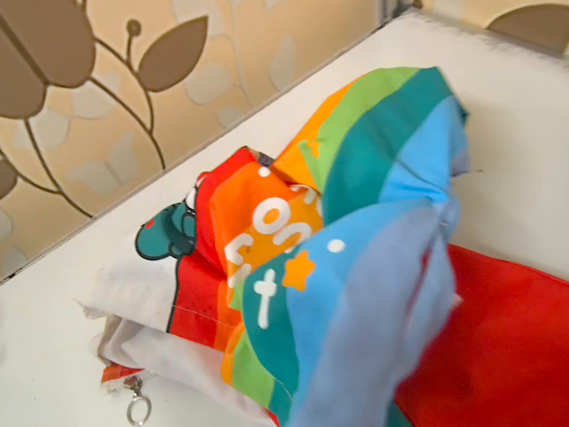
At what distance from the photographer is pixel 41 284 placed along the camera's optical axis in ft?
1.260

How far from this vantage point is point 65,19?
377 millimetres

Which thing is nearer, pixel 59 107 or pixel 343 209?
pixel 343 209

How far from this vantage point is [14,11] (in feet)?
1.151

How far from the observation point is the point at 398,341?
19.6 cm

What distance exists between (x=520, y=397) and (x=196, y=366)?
20.9cm

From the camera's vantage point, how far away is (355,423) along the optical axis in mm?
179

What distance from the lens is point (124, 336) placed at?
28.2 centimetres

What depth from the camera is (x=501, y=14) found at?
0.469 meters

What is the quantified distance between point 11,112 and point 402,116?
40.6 cm

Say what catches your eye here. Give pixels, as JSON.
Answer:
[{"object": "zip ring", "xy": [138, 407]}]

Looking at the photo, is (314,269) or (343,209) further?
(343,209)

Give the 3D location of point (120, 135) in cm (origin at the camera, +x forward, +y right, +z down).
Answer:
(47.4, -21.7, -9.5)

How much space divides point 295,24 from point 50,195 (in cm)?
39.0

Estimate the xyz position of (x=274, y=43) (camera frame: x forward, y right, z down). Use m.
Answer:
(0.523, -0.018, -0.209)

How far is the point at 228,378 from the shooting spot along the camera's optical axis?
248 mm

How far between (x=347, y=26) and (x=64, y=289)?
49.3 cm

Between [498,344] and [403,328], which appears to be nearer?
[403,328]
